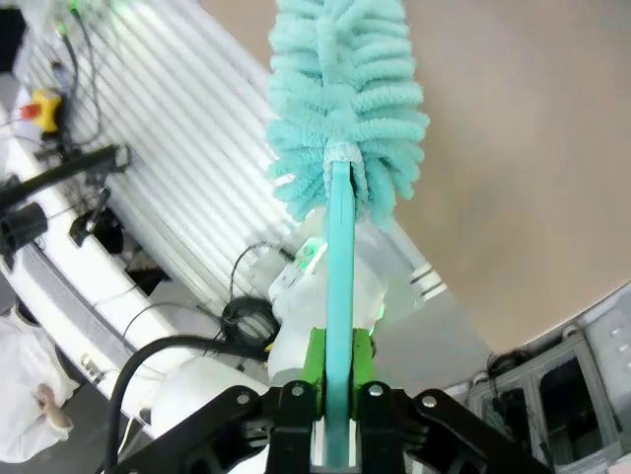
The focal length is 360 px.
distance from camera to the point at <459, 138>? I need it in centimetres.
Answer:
Roughly 33 centimetres.
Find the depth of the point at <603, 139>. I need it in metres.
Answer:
Looks like 0.27 metres.
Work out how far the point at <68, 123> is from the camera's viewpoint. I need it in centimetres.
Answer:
Estimated at 63 centimetres.
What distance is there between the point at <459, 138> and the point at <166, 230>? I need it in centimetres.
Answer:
It's about 58 centimetres.
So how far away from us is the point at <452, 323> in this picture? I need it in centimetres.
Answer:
Close to 139 centimetres.
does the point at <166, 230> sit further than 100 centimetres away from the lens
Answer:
no
